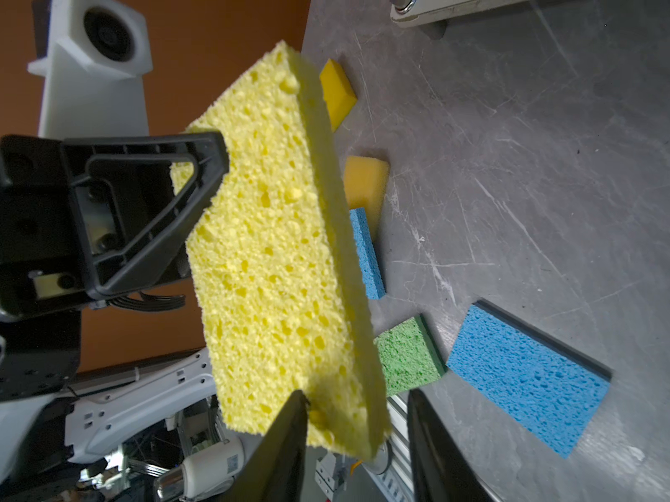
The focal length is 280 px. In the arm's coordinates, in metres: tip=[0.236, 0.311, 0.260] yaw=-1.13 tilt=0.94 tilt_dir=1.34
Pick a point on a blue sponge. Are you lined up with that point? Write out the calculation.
Blue sponge: pixel (539, 380)
Spot straight below the gripper: (353, 403)
Gap right in the picture ~ -0.004 m
Gap up in the picture ~ -0.057 m, ignoring height (the point only appears above the landing spot because of the viewpoint)
Picture right, in the arm's axes = (cos(yaw), sin(yaw)) = (cos(-1.13), sin(-1.13)) = (0.427, -0.904)
Picture up, in the arm's axes = (-sin(yaw), cos(yaw)) = (0.904, 0.427)
Move = gap right * picture right + gap up * picture up = -0.004 * (0.427, -0.904) + (-0.057) * (0.904, 0.427) = (-0.053, -0.021) m
New position = tip + move = (0.236, 0.311) + (-0.053, -0.021) = (0.183, 0.290) m
Distance to move = sqrt((-0.053)**2 + (-0.021)**2) = 0.057 m
Lined up (within 0.02 m)? 0.057 >= 0.02, so no
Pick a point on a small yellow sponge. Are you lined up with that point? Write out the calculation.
Small yellow sponge: pixel (288, 333)
Spot straight below the gripper: (353, 403)
Gap right in the picture ~ -0.018 m
Gap up in the picture ~ 0.021 m
Picture right, in the arm's axes = (cos(yaw), sin(yaw)) = (cos(-1.13), sin(-1.13)) = (0.427, -0.904)
Picture up, in the arm's axes = (-sin(yaw), cos(yaw)) = (0.904, 0.427)
Move = gap right * picture right + gap up * picture up = -0.018 * (0.427, -0.904) + 0.021 * (0.904, 0.427) = (0.011, 0.025) m
New position = tip + move = (0.236, 0.311) + (0.011, 0.025) = (0.247, 0.336) m
Distance to move = sqrt(0.011**2 + 0.025**2) = 0.027 m
Lined up (within 0.02 m)? 0.027 >= 0.02, so no
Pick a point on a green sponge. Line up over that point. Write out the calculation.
Green sponge: pixel (411, 361)
Spot straight below the gripper: (353, 403)
Gap right in the picture ~ -0.137 m, ignoring height (the point only appears right of the landing spot because of the viewpoint)
Gap up in the picture ~ -0.071 m, ignoring height (the point only appears above the landing spot because of the viewpoint)
Picture right, in the arm's axes = (cos(yaw), sin(yaw)) = (cos(-1.13), sin(-1.13)) = (0.427, -0.904)
Picture up, in the arm's axes = (-sin(yaw), cos(yaw)) = (0.904, 0.427)
Move = gap right * picture right + gap up * picture up = -0.137 * (0.427, -0.904) + (-0.071) * (0.904, 0.427) = (-0.123, 0.094) m
New position = tip + move = (0.236, 0.311) + (-0.123, 0.094) = (0.113, 0.405) m
Distance to move = sqrt((-0.123)**2 + 0.094**2) = 0.155 m
Lined up to begin with (within 0.02 m)? 0.155 >= 0.02, so no
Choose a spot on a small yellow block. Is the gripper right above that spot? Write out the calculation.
Small yellow block: pixel (338, 95)
Spot straight below the gripper: (353, 403)
Gap right in the picture ~ -0.257 m
Gap up in the picture ~ 0.287 m
Picture right, in the arm's axes = (cos(yaw), sin(yaw)) = (cos(-1.13), sin(-1.13)) = (0.427, -0.904)
Picture up, in the arm's axes = (-sin(yaw), cos(yaw)) = (0.904, 0.427)
Move = gap right * picture right + gap up * picture up = -0.257 * (0.427, -0.904) + 0.287 * (0.904, 0.427) = (0.150, 0.355) m
New position = tip + move = (0.236, 0.311) + (0.150, 0.355) = (0.386, 0.666) m
Distance to move = sqrt(0.150**2 + 0.355**2) = 0.385 m
Lined up (within 0.02 m)? 0.385 >= 0.02, so no
